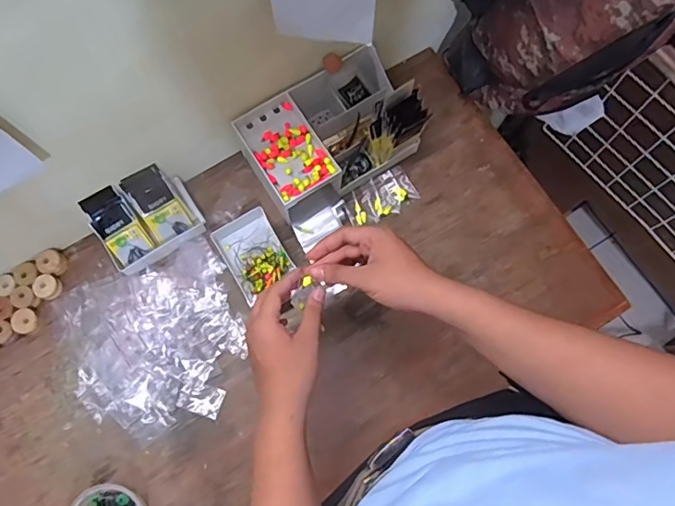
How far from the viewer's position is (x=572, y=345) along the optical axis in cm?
45.3

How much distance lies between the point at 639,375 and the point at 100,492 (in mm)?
606

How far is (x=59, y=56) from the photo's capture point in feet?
1.615

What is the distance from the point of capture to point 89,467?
0.673 meters

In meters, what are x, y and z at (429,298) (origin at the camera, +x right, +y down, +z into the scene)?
(0.090, 0.045, 0.515)

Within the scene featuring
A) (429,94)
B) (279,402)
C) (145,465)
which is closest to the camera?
(279,402)

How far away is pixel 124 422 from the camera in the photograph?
0.680 metres

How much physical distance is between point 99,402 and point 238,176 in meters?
0.372

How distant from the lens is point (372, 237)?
54.9 centimetres

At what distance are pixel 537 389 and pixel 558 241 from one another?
0.343 metres

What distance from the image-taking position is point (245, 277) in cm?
72.6

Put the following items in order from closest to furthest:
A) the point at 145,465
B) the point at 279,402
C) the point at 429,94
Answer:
the point at 279,402 → the point at 145,465 → the point at 429,94

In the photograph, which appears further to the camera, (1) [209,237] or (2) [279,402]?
(1) [209,237]

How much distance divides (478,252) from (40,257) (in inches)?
24.82

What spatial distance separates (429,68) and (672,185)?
1.581 feet

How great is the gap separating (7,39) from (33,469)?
0.543 m

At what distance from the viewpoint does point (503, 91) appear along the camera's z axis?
2.477 feet

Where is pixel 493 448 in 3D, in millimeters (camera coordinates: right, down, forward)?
(112, 141, 381)

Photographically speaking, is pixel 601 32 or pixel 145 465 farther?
pixel 145 465

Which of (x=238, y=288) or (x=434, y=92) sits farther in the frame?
(x=434, y=92)

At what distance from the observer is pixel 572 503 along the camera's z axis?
282 mm

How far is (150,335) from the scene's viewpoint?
706 millimetres

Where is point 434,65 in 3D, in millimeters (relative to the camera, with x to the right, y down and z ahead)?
(154, -302, 843)
